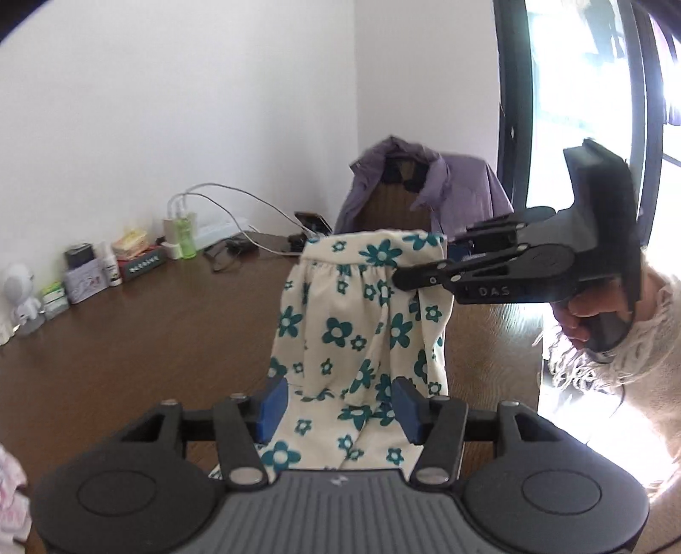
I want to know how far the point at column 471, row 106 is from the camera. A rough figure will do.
Looks like 38 inches.

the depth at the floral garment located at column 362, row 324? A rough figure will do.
10 inches from the camera.

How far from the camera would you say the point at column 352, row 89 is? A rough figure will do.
Roughly 42 inches from the viewpoint.

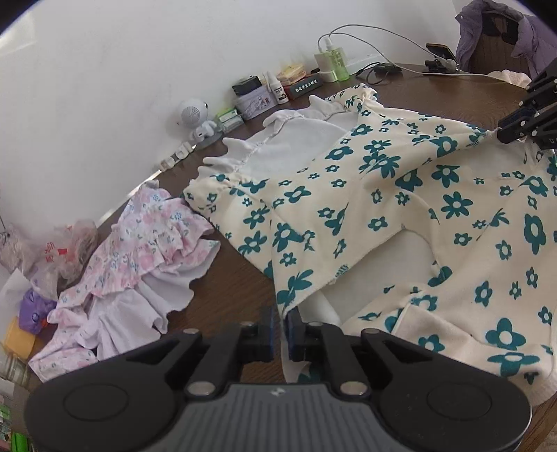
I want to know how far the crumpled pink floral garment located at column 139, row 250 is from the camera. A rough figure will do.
Looks like 12 inches.

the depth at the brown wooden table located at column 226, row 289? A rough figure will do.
9 inches from the camera.

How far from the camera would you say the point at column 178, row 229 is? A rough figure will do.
Roughly 12 inches from the viewpoint.

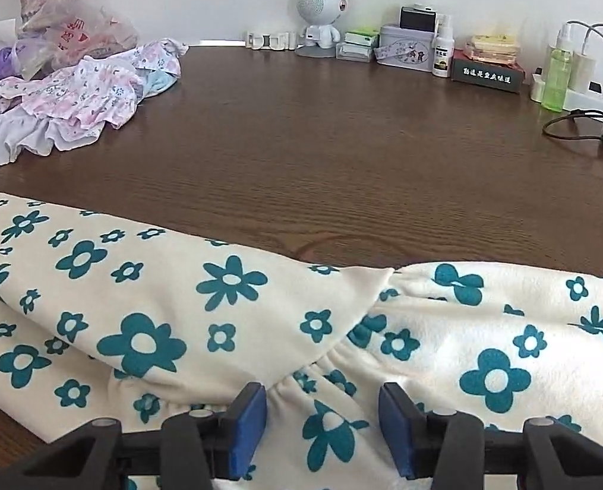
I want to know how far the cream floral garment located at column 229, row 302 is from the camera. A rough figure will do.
Looks like 6 inches.

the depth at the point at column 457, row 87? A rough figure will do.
22 inches from the camera.

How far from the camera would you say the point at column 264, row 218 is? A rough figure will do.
Roughly 11 inches from the viewpoint.

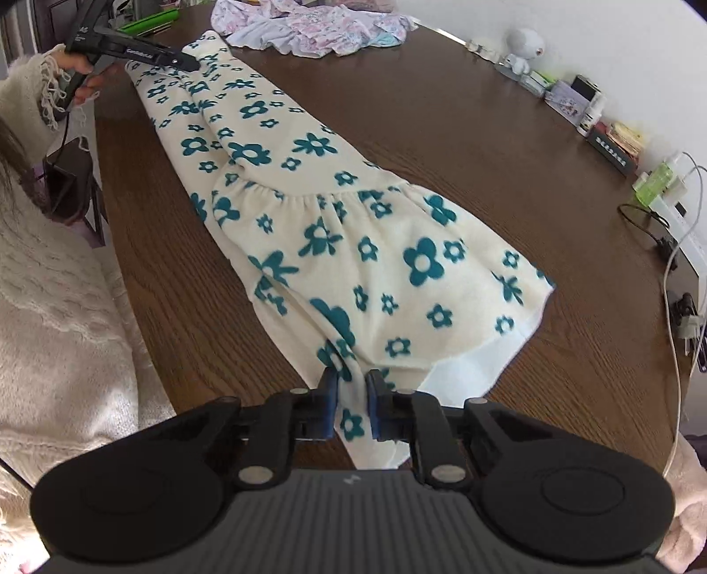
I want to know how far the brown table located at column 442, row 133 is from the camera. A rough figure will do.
Looks like 13 inches.

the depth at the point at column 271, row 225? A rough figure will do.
8 inches from the camera.

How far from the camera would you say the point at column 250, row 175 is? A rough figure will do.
Roughly 8 inches from the viewpoint.

